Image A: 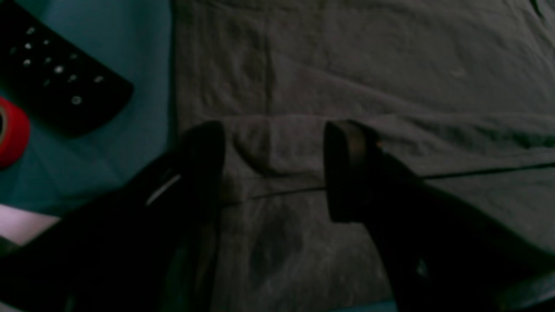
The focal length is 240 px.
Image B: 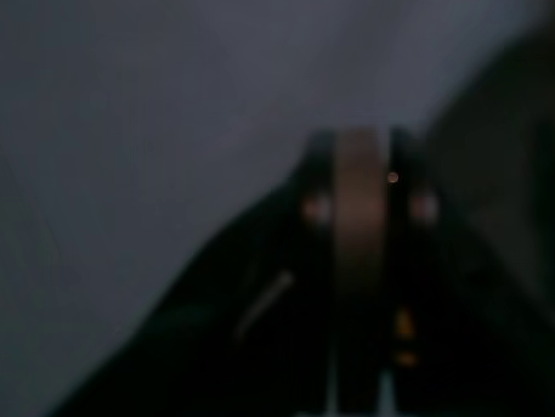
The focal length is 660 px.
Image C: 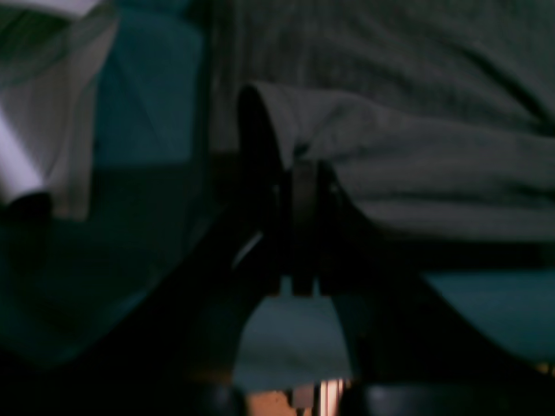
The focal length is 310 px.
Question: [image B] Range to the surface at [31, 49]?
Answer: Depth: 201 mm.

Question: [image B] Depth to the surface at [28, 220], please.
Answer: Approximately 201 mm.

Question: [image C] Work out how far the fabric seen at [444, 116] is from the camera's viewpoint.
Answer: About 183 mm.

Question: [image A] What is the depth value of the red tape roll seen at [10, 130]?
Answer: I'd estimate 142 mm.

